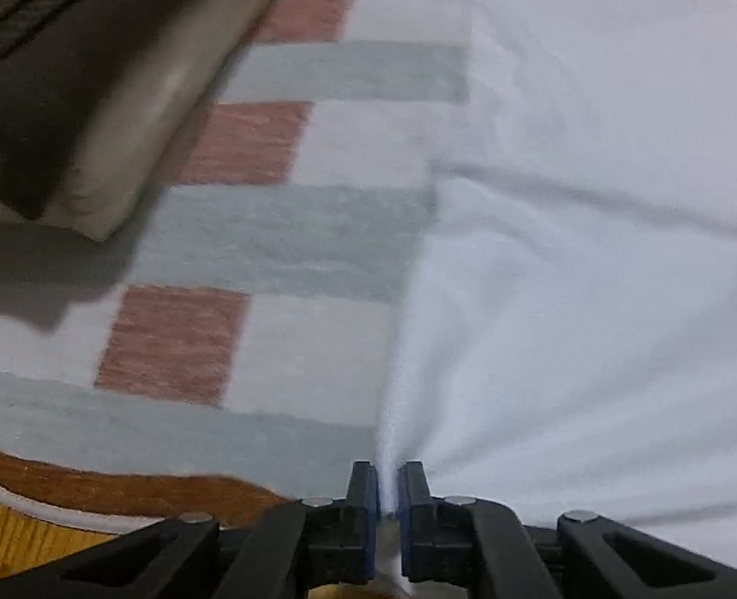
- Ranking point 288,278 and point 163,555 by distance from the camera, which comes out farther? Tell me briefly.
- Point 288,278, I'd say.
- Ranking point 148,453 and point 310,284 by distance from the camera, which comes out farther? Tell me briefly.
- Point 310,284, I'd say.
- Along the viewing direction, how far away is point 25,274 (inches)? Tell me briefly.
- I'd say 10.6 in.
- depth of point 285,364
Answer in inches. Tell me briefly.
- The camera is 9.2 in from point 285,364.
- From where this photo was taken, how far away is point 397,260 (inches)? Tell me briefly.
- Looks like 10.0 in.
